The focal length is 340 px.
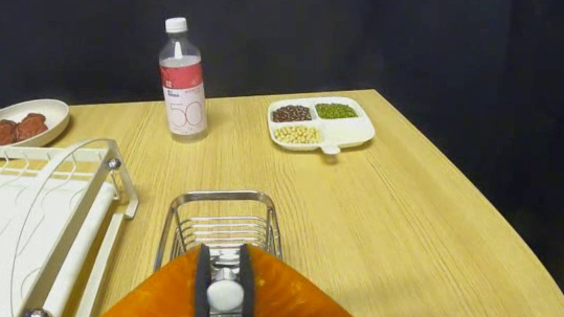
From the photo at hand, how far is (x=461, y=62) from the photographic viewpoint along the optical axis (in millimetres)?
646

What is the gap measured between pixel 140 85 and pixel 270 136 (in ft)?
1.21

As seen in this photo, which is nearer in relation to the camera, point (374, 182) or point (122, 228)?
point (122, 228)

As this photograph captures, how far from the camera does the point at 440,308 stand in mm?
230

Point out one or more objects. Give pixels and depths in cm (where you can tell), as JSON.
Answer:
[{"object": "white spoon", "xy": [225, 294]}, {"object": "water bottle", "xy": [182, 81]}, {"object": "small wire basket", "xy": [218, 222]}, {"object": "wooden table", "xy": [411, 243], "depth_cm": 29.9}]

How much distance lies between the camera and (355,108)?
20.56 inches

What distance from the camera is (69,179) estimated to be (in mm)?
350

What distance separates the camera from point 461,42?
0.62m

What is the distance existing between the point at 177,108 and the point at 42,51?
0.45m

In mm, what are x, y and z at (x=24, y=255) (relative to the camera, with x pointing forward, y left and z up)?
(247, 234, -119)

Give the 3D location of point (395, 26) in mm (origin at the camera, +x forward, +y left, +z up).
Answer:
(626, -242, 294)

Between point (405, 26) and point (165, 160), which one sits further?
point (405, 26)

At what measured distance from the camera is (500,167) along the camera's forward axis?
72.1 centimetres

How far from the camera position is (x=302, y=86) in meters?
0.69

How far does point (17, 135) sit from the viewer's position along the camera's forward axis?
43.4 centimetres

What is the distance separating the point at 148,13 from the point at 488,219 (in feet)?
2.19

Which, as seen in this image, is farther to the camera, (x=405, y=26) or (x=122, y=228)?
(x=405, y=26)

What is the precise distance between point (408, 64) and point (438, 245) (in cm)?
50.6
